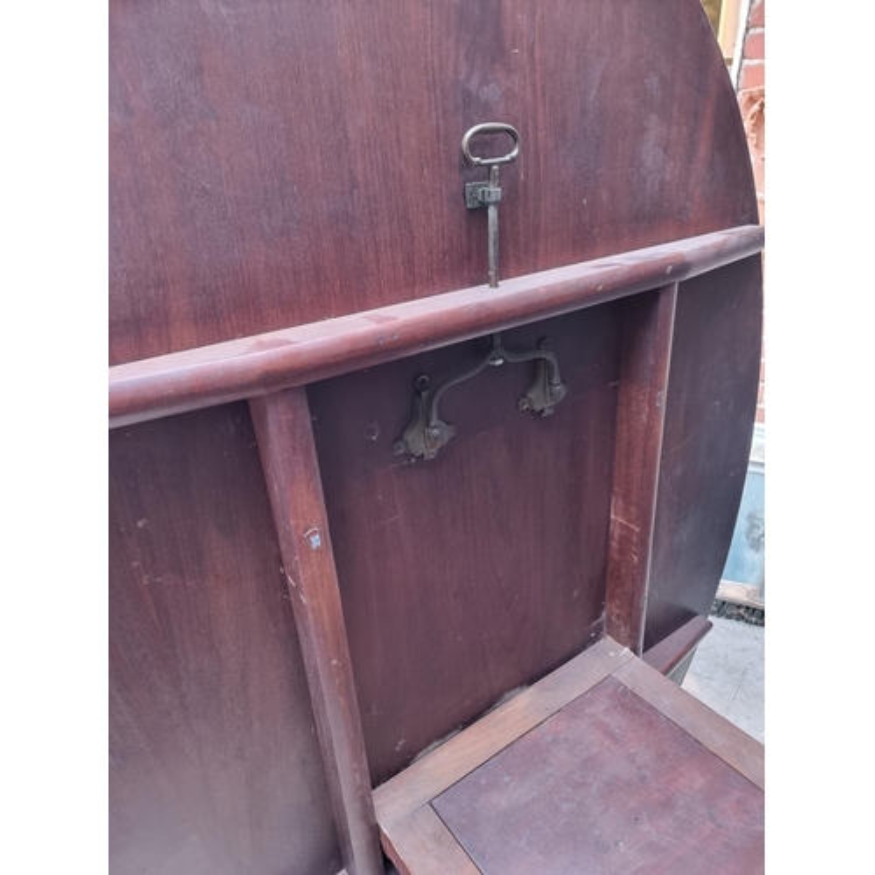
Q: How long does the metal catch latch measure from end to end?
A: Probably 18.5 centimetres.
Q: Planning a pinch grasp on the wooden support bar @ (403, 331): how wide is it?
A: Looks like 4.1 centimetres.
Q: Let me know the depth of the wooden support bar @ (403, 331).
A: Roughly 73.2 centimetres.
